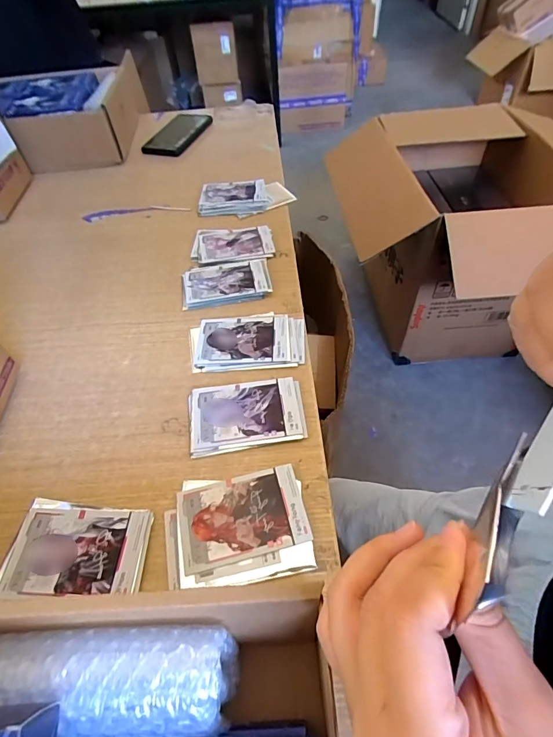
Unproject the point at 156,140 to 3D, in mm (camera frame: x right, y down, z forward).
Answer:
(-231, -441, 755)

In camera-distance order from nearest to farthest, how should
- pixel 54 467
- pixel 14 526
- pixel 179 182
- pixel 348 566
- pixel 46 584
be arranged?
pixel 348 566
pixel 46 584
pixel 14 526
pixel 54 467
pixel 179 182

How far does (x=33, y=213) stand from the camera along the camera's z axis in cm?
63.8

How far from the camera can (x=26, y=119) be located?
662 millimetres

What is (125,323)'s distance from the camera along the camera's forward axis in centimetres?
46.3

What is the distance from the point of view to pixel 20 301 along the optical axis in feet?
1.639

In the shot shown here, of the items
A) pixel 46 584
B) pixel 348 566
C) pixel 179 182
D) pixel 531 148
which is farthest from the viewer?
pixel 531 148

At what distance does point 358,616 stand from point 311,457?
194mm

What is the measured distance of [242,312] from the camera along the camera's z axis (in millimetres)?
464

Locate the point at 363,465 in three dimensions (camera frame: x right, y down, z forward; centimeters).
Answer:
(24.8, 27.6, 111.1)

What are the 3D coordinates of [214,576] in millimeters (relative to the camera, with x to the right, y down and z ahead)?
(-46, 153, 287)

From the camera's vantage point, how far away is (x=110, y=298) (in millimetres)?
492

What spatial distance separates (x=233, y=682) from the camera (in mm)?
240

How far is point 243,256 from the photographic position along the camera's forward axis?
52.7cm

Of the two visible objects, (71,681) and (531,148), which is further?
(531,148)

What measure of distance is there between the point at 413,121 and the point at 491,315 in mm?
653

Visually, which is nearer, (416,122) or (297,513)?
(297,513)

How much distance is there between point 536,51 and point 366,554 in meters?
2.653

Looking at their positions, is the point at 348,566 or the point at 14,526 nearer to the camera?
the point at 348,566

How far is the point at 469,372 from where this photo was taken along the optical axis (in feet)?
4.230

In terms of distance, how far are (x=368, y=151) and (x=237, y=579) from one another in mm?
1235

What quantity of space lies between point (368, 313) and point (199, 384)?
4.117 feet

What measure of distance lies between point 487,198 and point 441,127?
0.860 feet
